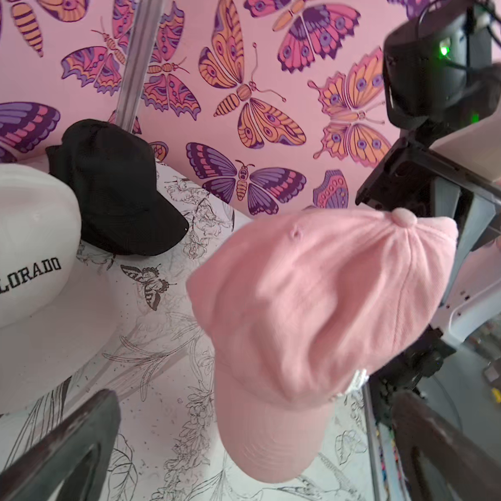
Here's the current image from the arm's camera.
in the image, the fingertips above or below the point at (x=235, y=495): above
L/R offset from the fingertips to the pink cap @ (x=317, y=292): 3.4 cm right
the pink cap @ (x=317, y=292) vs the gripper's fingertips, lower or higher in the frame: higher
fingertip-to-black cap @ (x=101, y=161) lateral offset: 21.9 cm left
